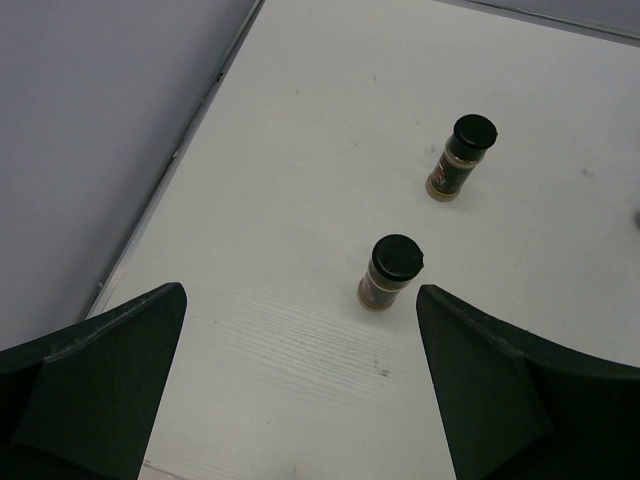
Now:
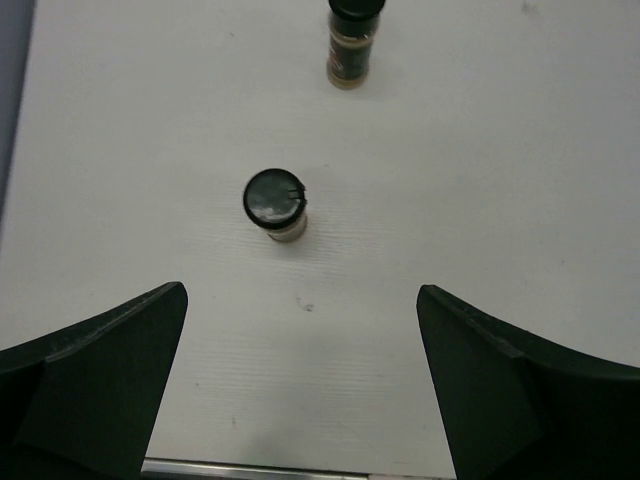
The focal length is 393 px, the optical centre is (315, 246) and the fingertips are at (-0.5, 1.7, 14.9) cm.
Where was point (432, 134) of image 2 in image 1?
[508, 248]
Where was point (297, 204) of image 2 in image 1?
[415, 266]
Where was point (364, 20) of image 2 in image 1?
[477, 149]
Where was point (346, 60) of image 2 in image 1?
[451, 177]
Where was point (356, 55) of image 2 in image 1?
[460, 174]
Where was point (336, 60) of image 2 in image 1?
[441, 175]
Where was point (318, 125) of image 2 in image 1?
[414, 223]
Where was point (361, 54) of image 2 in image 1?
[463, 175]
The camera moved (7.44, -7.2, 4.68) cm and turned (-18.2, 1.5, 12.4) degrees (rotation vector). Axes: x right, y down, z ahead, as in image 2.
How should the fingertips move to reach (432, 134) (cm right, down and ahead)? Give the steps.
Match in image 1: (508, 248)
Lens distortion: small
Corrected for the turn = (508, 248) rotated by (18.2, -1.5, -12.4) degrees = (490, 77)
Shift in x = 490 − 432 = 58 px
Pixels from centre = 490 − 315 = 175 px
Depth = (focal length × move right − pixels from centre × move ahead) / shift = (393 × 7.44 − 175 × 4.68) / 58 = (2923.92 − 819) / 58 = 2104.92 / 58 = 36.3 cm
Right of the camera = (x − centre x) × depth / focal length = (432 − 315) × 36.3 / 393 = 10.8 cm
Down from the camera = (y − centre y) × depth / focal length = (134 − 246) × 36.3 / 393 = -10.3 cm
From the fingertips = (right, down, depth) − fingertips = (10.8, -10.3, 36.3) − (-0.5, 1.7, 14.9) = (11.3, -12.0, 21.4) cm
If I closed now, would that point be between the fingertips? no
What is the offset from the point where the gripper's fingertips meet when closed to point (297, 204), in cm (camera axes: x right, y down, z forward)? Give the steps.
Match in image 1: (415, 266)
Lens distortion: small
Corrected for the turn = (415, 266) rotated by (18.2, -1.5, -12.4) degrees = (396, 118)
Shift in x = 396 − 297 = 99 px
Pixels from centre = 396 − 315 = 81 px
Depth = (focal length × move right − pixels from centre × move ahead) / shift = (393 × 7.44 − 81 × 4.68) / 99 = (2923.92 − 379.08) / 99 = 2544.84 / 99 = 25.7 cm
Right of the camera = (x − centre x) × depth / focal length = (297 − 315) × 25.7 / 393 = -1.2 cm
Down from the camera = (y − centre y) × depth / focal length = (204 − 246) × 25.7 / 393 = -2.7 cm
From the fingertips = (right, down, depth) − fingertips = (-1.2, -2.7, 25.7) − (-0.5, 1.7, 14.9) = (-0.7, -4.4, 10.8) cm
If I closed now, would that point be between the fingertips? no
